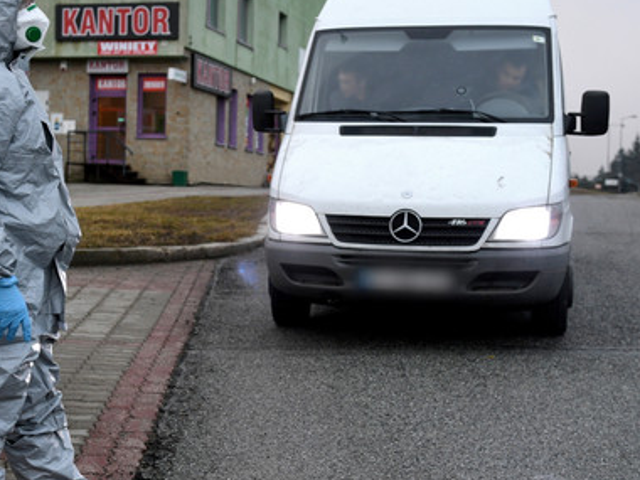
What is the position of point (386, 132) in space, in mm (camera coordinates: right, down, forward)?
(472, -768, 7393)

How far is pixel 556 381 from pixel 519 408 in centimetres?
71

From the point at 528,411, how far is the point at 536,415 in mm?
68

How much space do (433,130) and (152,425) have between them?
11.1 ft

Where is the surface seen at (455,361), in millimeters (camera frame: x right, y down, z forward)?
(855, 767, 6544)

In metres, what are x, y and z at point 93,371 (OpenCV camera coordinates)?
(-1.33, 0.77, 5.94)

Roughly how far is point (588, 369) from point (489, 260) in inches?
35.3

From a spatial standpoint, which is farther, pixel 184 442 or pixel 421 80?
pixel 421 80

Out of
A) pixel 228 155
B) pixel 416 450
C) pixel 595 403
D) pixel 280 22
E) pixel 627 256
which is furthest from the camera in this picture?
pixel 280 22

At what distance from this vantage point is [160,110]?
100 feet

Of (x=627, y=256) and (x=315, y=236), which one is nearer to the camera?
(x=315, y=236)

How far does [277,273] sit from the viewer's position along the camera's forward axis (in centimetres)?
701

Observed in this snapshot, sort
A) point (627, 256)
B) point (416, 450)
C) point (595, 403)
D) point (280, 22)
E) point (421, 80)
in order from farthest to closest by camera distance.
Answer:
point (280, 22) → point (627, 256) → point (421, 80) → point (595, 403) → point (416, 450)

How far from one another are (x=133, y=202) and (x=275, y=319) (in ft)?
36.7

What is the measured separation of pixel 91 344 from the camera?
6.73 metres

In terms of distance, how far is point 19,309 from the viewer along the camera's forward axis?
287 cm

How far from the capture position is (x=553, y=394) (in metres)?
5.71

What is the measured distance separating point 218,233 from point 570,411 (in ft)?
25.9

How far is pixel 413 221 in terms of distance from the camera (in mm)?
6597

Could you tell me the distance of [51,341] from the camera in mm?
3312

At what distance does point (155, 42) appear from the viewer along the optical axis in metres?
29.9

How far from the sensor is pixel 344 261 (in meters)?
6.70

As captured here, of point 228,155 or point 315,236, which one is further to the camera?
point 228,155
